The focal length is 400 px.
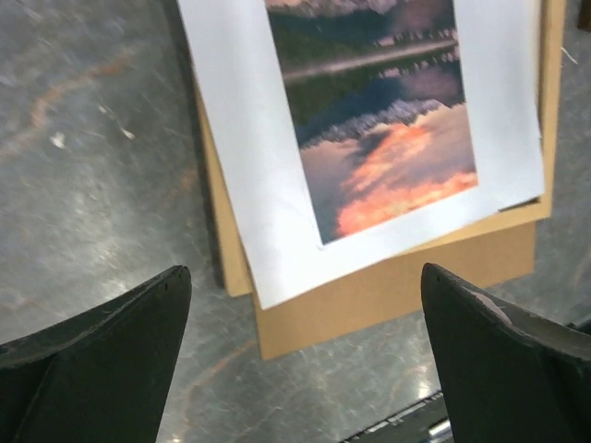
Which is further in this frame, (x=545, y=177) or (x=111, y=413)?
(x=545, y=177)

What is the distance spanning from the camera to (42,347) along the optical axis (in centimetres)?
7.8

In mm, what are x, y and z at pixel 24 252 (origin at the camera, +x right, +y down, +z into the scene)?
(-203, 23, 304)

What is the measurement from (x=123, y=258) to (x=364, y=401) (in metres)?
0.312

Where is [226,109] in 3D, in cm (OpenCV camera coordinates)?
(-5.6, -9.1, 32.7)

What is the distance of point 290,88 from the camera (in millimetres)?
348

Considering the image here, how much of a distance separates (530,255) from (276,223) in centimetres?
36.3

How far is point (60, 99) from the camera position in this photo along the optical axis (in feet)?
0.962

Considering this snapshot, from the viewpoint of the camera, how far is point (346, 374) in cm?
44.2

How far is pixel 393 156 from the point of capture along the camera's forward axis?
401 mm

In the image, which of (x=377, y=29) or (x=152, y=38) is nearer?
(x=152, y=38)

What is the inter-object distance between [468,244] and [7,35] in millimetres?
471

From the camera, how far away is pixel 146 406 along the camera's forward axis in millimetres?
110

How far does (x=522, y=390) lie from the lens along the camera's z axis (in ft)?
0.251

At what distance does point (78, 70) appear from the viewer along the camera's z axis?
294 millimetres

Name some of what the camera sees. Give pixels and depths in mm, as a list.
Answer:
- backing board [391, 296]: 440 mm

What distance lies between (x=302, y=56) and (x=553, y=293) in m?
0.483

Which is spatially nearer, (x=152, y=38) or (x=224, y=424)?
(x=152, y=38)
